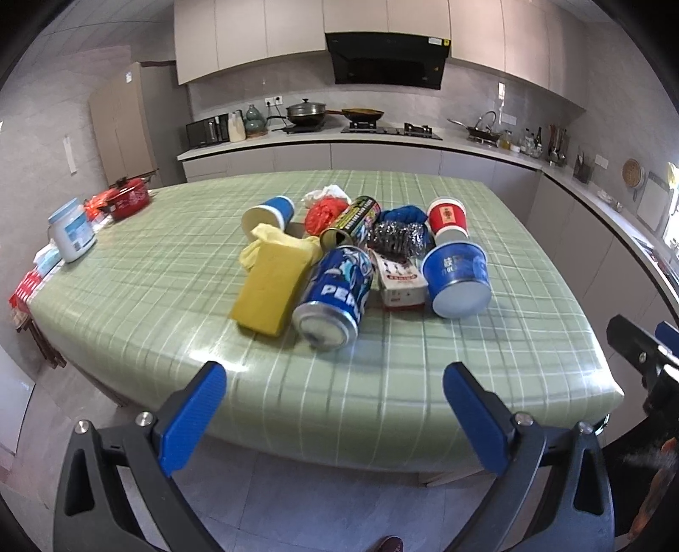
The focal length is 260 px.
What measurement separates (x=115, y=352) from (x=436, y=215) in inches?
19.93

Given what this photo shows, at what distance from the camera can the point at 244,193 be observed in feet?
1.98

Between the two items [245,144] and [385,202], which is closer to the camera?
[385,202]

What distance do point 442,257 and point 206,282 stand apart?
1.021 ft

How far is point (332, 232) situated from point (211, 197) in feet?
1.48

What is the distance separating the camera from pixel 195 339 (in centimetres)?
26.5

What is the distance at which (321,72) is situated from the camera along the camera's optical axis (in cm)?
159.2

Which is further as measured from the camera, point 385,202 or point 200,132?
point 200,132

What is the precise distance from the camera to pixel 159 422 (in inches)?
2.60

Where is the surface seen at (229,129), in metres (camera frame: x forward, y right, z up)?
(1.648, -0.804, 1.260)

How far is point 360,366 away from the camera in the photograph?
0.24 m

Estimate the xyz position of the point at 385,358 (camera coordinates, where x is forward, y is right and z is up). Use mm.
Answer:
(244, 52, -66)

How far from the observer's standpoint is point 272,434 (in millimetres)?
222

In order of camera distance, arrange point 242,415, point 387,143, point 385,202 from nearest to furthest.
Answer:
point 242,415 < point 385,202 < point 387,143

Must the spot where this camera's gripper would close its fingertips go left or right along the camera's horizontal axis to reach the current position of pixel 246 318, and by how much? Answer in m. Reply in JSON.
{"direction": "left", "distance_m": 0.089}

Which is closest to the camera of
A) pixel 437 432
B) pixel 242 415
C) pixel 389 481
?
pixel 437 432

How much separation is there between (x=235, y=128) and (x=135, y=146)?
3.013 ft

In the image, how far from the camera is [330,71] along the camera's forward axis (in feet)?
5.18

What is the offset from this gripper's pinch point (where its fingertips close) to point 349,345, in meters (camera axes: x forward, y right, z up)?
(0.127, 0.018, -0.021)

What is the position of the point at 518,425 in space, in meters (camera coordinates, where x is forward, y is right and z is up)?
(0.062, 0.063, -0.046)

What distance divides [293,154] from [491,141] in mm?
1558

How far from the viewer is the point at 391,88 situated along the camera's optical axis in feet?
5.30

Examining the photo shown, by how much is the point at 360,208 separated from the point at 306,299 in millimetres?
213

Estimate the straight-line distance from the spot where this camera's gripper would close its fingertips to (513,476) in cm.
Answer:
10.1

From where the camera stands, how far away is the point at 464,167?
1.50 meters

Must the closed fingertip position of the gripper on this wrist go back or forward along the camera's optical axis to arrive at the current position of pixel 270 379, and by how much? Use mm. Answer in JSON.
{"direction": "forward", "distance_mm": 98}

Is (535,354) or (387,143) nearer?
(535,354)
